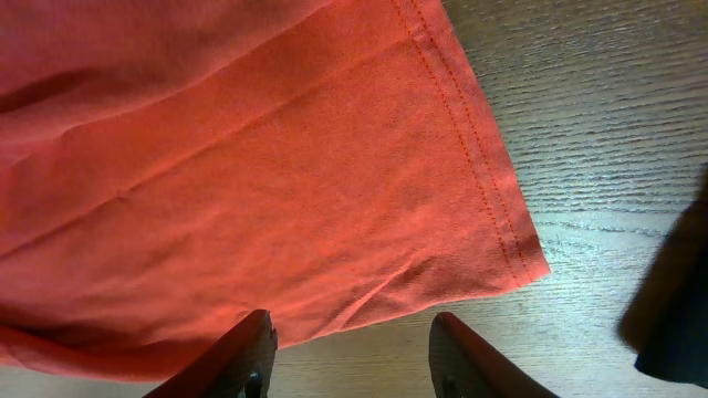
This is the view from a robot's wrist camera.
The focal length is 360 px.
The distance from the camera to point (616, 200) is 6.0 in.
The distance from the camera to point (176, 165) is 6.6 in.
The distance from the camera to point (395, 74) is 5.4 in.
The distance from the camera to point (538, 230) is 6.5 in.
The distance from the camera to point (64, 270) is 8.4 in.
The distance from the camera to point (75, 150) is 6.8 in.
